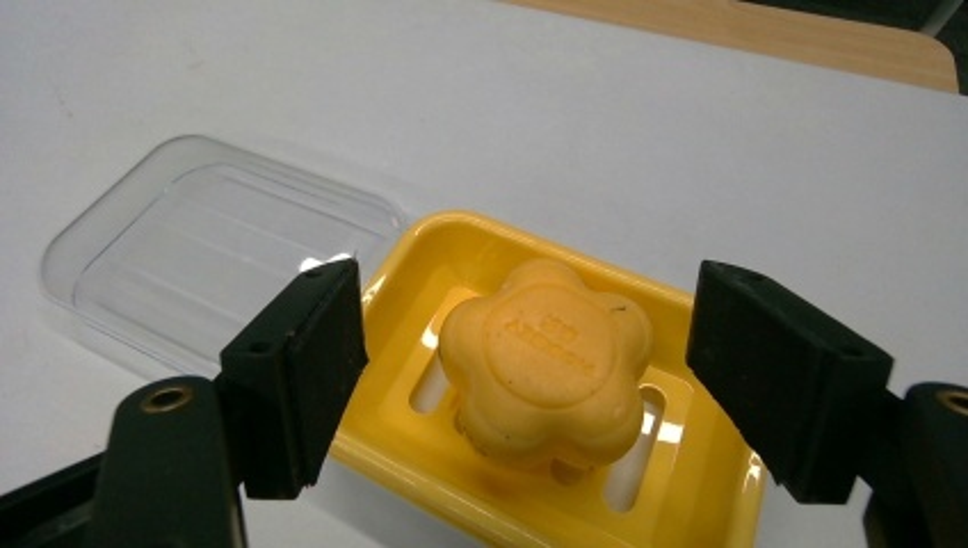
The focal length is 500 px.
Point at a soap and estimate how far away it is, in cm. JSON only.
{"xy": [544, 357], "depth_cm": 13.8}
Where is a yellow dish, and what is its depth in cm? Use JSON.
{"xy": [457, 243], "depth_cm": 18.3}
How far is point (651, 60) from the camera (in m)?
0.285
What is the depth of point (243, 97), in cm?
27.4
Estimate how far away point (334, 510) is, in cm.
16.1
